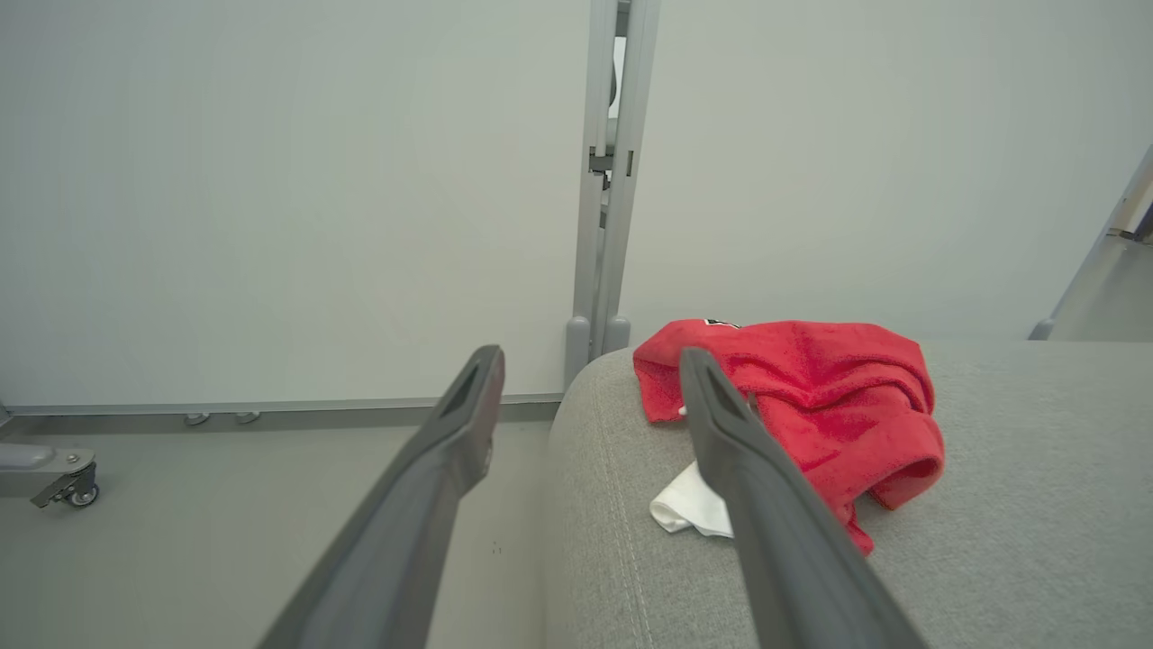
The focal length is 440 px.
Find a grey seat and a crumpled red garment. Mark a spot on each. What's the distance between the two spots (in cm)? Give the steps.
Grey seat: at (992, 522), depth: about 24.9 cm
Crumpled red garment: at (812, 397), depth: about 25.6 cm
Offset in the image plane: about 13.1 cm
Depth offset = 25.6 - 24.9 = 0.7 cm
Straight-line distance = sqrt(offset in the image plane^2 + depth offset^2) = sqrt(13.1^2 + 0.7^2) = 13.1 cm
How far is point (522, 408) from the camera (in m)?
0.829
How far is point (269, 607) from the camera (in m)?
0.505
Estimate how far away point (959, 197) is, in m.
0.684
